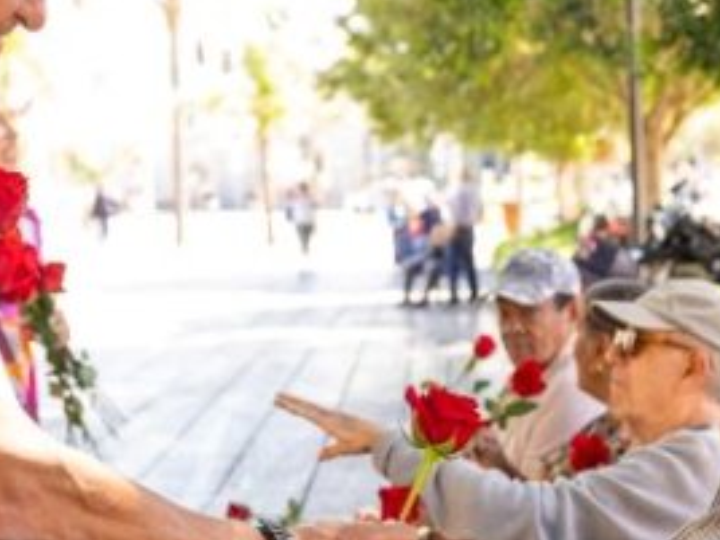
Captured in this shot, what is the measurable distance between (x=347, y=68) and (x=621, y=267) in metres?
20.5

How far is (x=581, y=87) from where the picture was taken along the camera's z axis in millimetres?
30649

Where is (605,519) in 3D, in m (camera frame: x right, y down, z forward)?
(0.47, 0.48, 3.91)

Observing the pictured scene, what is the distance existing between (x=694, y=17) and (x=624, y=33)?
453mm

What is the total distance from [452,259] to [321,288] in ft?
13.5

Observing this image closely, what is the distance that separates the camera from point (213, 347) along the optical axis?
19.1 metres

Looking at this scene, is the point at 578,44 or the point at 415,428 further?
the point at 578,44

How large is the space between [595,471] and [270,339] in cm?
1589

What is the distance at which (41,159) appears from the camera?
4820 cm

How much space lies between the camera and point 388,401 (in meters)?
14.4

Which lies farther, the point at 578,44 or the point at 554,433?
the point at 578,44

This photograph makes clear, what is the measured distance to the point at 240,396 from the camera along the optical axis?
14.8 meters

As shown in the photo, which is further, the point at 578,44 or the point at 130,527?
the point at 578,44

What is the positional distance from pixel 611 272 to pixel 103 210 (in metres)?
36.4

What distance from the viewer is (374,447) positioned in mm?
3906

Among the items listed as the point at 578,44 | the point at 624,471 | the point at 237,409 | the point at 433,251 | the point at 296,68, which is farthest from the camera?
the point at 296,68

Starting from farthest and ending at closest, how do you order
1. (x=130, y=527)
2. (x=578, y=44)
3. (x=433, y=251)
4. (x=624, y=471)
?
(x=433, y=251) → (x=578, y=44) → (x=624, y=471) → (x=130, y=527)

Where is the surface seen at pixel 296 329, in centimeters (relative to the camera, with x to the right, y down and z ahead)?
(-65, 61, 2126)

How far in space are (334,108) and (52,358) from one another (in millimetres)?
71899

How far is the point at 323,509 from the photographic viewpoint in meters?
9.55

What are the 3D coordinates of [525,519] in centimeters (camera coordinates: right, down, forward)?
(31, 47, 390)

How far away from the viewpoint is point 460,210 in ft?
81.5

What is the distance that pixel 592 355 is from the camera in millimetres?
4933
